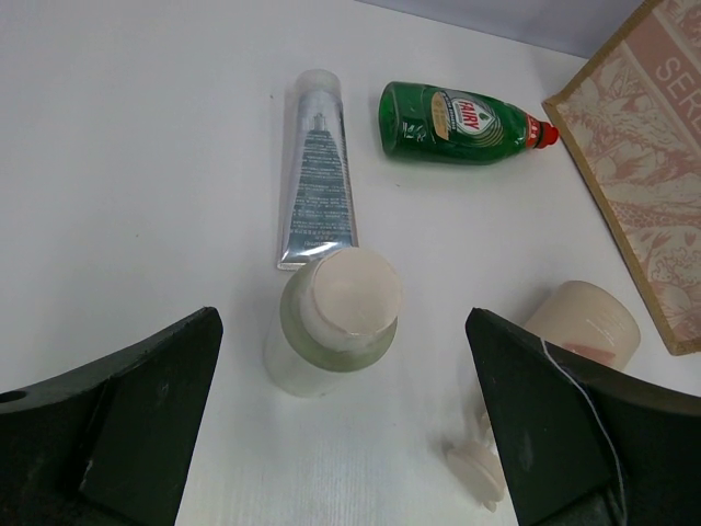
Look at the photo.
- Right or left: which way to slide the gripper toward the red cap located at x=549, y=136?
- Right
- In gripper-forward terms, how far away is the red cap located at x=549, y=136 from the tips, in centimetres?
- 33.9 centimetres
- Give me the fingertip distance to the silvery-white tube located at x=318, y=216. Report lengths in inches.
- 9.5 inches
